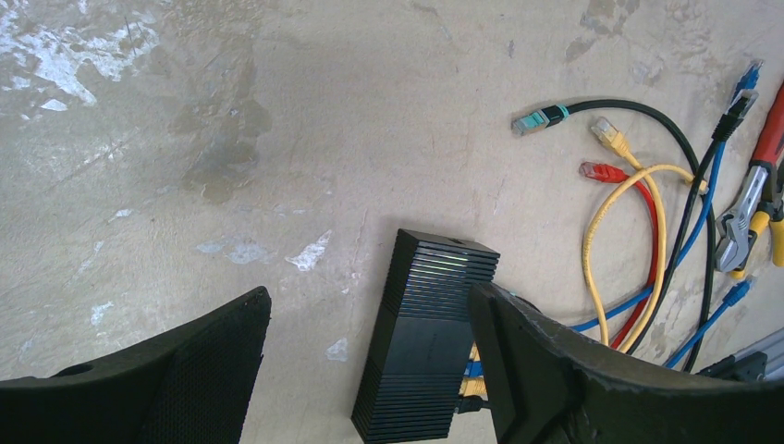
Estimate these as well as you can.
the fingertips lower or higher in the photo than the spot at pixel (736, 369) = higher
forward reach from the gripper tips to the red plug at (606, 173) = 0.167 metres
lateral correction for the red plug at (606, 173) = right
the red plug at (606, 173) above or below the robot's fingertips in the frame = above
